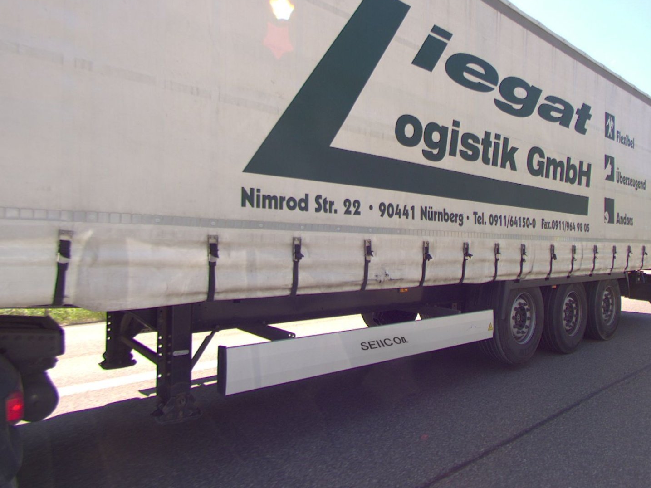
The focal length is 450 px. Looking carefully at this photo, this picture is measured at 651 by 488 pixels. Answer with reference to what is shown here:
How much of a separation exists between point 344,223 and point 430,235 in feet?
4.05

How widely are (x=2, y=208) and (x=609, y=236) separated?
7.13 metres

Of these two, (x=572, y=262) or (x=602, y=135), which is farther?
(x=602, y=135)

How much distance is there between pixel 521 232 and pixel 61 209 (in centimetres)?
437

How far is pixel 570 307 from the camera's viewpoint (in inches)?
233

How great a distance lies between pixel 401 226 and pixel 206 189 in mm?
1575

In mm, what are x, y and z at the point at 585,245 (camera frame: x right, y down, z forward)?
(3525, 19, 5899)

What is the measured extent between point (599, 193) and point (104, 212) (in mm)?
6351

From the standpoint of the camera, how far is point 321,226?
3089mm

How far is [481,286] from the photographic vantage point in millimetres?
5045

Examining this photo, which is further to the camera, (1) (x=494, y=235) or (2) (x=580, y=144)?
(2) (x=580, y=144)

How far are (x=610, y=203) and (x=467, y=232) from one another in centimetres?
366

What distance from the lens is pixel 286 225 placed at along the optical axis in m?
2.95

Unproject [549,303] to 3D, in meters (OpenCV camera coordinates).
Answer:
(2.97, 0.75, 5.81)

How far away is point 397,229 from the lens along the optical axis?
3.57 metres

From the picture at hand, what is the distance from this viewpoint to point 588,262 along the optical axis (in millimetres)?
5992

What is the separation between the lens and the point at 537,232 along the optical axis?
5040 millimetres

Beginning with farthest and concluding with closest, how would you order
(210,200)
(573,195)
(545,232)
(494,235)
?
(573,195), (545,232), (494,235), (210,200)

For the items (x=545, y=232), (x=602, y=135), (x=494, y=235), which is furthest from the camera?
(x=602, y=135)

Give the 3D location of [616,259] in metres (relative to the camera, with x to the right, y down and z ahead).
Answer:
(4.37, 0.23, 6.52)

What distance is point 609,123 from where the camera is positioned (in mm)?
6312

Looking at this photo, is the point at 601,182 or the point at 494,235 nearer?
the point at 494,235

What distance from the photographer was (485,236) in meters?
4.65
